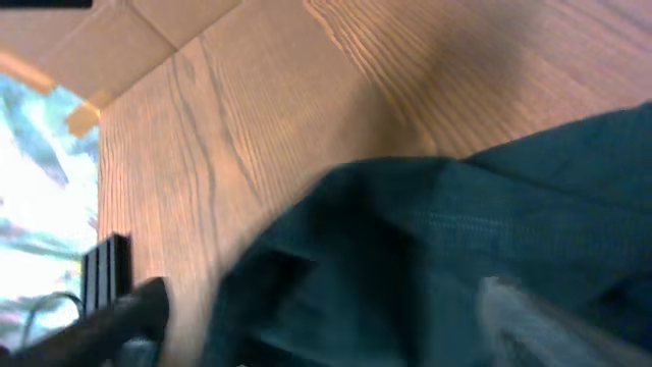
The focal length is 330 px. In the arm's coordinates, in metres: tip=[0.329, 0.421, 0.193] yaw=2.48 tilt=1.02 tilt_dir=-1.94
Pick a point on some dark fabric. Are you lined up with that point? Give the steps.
Dark fabric: at (413, 250)
Where the gripper would land if lowered vertically: (428, 346)
Offset right in the image ≈ -0.002 m
Offset up in the image ≈ 0.073 m
Image right, in the arm's axes = (cos(yaw), sin(yaw)) = (cos(2.48), sin(2.48)) = (-0.789, 0.614)
Image up, in the arm's axes = (-sin(yaw), cos(yaw)) = (-0.614, -0.789)
Move = offset right × image right + offset up × image up = -0.002 × (-0.789, 0.614) + 0.073 × (-0.614, -0.789) = (-0.043, -0.059) m
Goal = tip + move = (0.329, 0.421) + (-0.043, -0.059) = (0.286, 0.362) m
Distance to move = √((-0.043)² + (-0.059)²) = 0.073 m
Lined up (within 0.02 m)? 0.073 ≥ 0.02, so no
